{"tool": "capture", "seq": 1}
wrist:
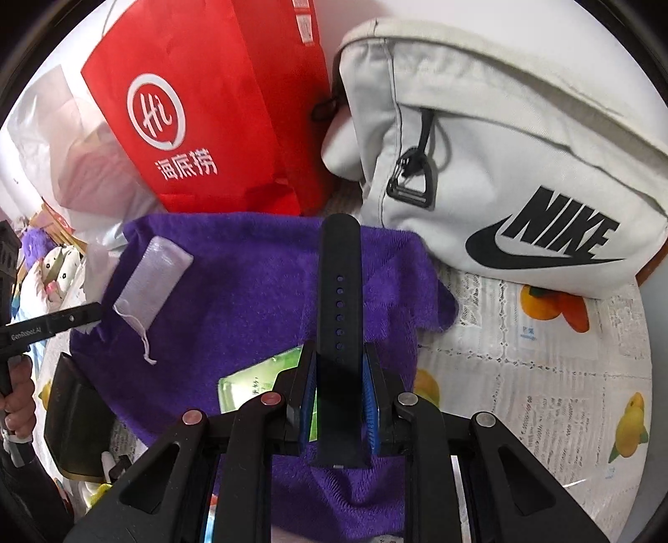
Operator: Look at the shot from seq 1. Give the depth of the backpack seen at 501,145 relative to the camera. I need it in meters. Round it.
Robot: 0.11
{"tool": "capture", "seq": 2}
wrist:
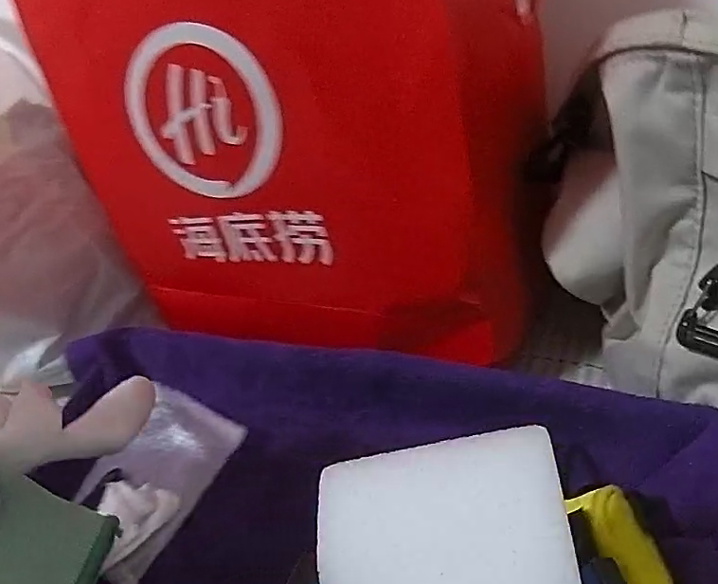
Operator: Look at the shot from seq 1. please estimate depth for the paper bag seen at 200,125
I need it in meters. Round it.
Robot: 0.15
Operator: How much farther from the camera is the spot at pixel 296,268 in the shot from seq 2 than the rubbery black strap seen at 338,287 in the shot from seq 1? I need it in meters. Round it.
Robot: 0.16
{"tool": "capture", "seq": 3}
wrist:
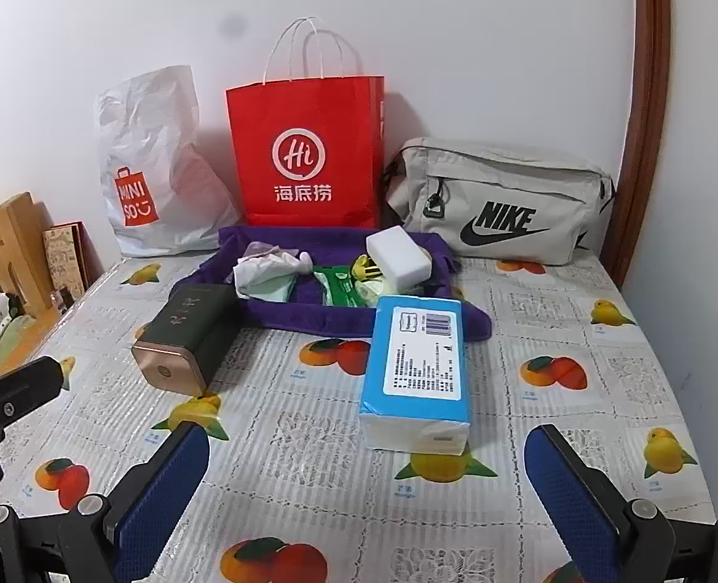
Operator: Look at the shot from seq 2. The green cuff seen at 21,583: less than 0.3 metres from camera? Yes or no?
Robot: Yes
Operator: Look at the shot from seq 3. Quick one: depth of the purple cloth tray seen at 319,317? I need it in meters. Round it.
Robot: 0.43
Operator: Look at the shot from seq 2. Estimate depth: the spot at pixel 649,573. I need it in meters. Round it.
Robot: 0.14
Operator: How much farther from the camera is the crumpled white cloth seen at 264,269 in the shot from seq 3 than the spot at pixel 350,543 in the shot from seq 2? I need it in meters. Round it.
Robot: 0.39
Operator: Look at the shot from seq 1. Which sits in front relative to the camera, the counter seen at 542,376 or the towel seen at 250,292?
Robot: counter
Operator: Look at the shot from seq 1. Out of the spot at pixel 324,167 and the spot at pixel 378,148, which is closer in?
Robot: spot at pixel 378,148
